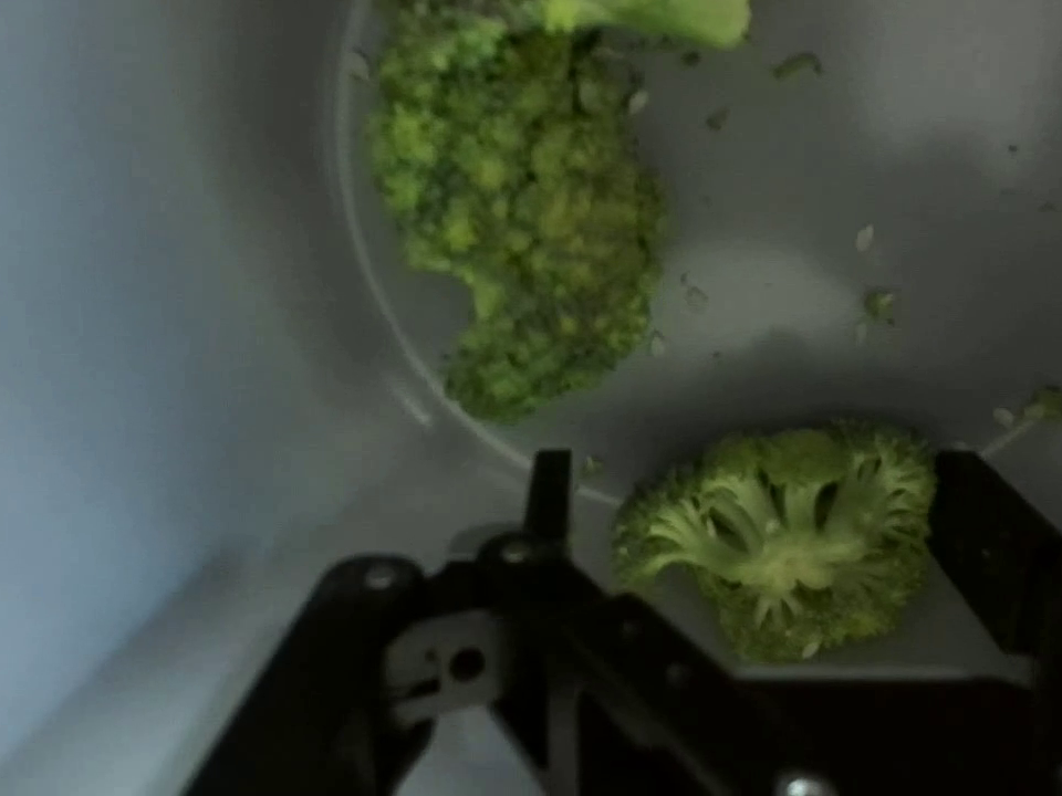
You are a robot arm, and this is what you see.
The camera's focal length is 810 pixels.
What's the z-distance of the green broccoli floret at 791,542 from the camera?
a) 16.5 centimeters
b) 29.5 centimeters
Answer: a
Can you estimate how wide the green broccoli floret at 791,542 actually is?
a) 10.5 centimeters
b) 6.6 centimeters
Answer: b
